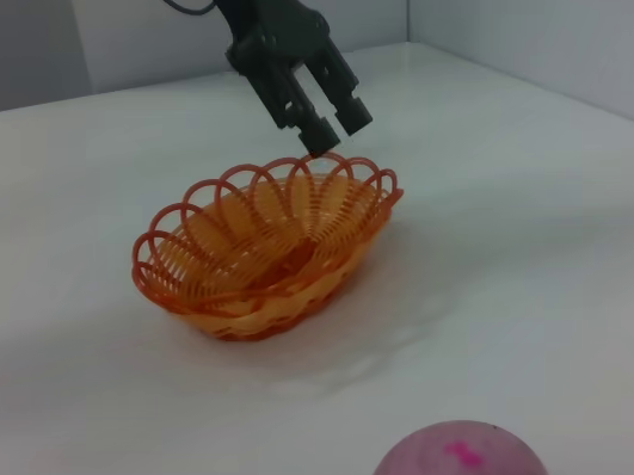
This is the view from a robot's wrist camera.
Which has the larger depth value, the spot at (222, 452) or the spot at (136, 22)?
the spot at (136, 22)
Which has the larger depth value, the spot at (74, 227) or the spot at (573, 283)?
the spot at (74, 227)
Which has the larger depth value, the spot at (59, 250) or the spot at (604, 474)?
the spot at (59, 250)
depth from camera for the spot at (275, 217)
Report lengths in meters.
0.439 m
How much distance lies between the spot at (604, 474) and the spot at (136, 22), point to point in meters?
0.684 m
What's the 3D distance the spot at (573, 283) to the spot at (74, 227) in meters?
0.336 m
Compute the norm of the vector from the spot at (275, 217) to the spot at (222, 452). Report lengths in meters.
0.167 m
